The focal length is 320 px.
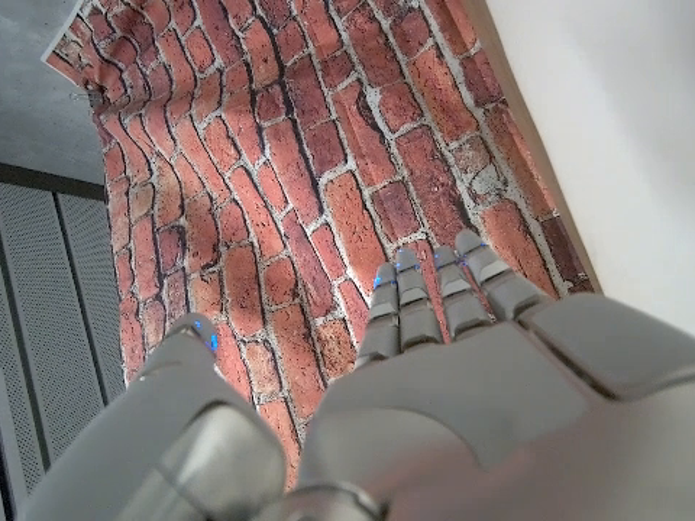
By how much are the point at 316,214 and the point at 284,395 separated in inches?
11.31

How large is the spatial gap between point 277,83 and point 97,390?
47.19 inches

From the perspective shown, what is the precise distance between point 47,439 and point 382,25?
1.437 metres

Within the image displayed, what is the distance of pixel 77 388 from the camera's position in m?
1.165

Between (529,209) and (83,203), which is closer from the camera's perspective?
(529,209)

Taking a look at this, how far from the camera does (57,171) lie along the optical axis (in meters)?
1.449

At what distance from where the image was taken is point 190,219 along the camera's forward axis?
2.330ft

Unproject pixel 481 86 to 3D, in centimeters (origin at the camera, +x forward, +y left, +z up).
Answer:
(50.5, -21.4, 25.4)

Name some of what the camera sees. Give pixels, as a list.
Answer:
- pale sheet [692,130]

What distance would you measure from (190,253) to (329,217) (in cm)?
31.9

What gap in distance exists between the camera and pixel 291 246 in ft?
2.026

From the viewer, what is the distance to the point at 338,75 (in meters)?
0.585

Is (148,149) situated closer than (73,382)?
Yes

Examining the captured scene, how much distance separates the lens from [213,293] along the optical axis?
61.5cm

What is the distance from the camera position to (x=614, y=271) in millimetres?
308

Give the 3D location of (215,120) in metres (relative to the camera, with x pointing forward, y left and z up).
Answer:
(0.660, 0.258, 0.253)

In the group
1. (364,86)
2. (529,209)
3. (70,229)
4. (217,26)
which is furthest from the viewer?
(70,229)

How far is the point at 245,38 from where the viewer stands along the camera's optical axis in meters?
0.736
